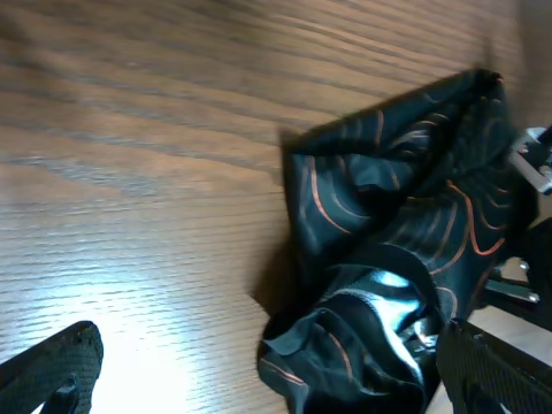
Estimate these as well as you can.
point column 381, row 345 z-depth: 21.1 cm
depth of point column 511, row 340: 38.9 cm
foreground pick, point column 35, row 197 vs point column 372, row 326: Point column 35, row 197
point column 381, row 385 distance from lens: 22.2 cm
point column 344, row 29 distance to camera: 21.6 cm
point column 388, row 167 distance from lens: 23.8 cm
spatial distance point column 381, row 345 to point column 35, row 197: 18.9 cm
